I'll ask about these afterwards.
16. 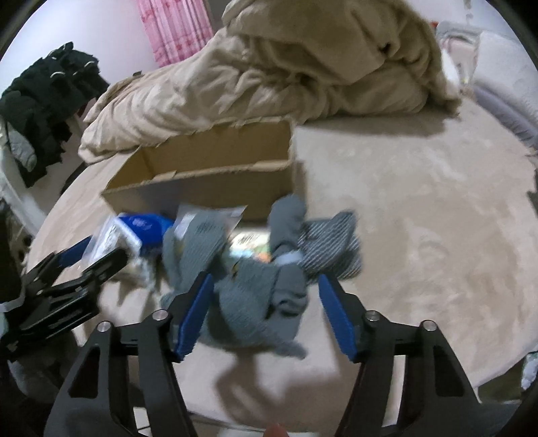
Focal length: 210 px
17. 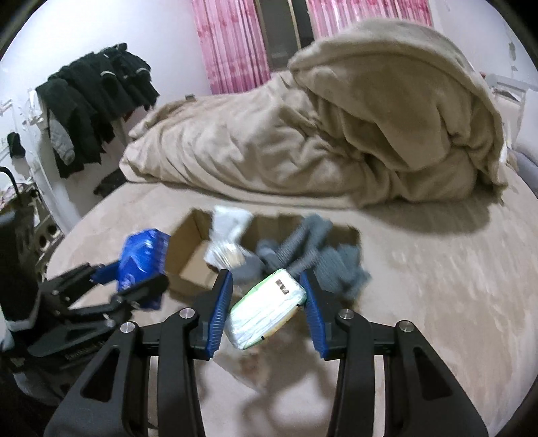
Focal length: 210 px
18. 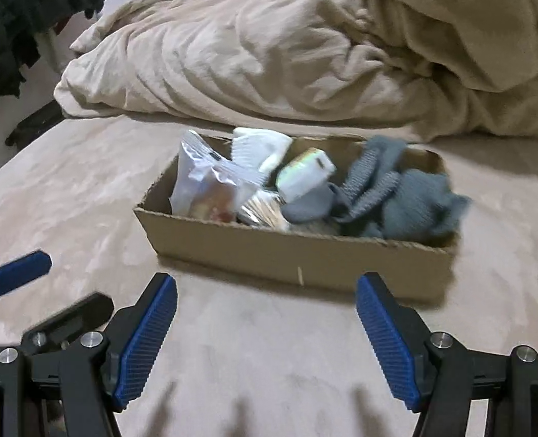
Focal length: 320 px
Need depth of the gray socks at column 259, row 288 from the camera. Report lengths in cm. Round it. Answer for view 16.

about 14 cm

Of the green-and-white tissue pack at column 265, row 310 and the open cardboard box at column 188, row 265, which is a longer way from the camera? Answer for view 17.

the open cardboard box

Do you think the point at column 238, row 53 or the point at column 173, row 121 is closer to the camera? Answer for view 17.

the point at column 173, row 121

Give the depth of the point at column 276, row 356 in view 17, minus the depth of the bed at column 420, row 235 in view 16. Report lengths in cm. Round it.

3 cm

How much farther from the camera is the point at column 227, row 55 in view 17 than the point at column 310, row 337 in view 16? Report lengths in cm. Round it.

194 cm

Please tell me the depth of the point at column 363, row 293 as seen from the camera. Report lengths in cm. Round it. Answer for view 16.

about 15 cm

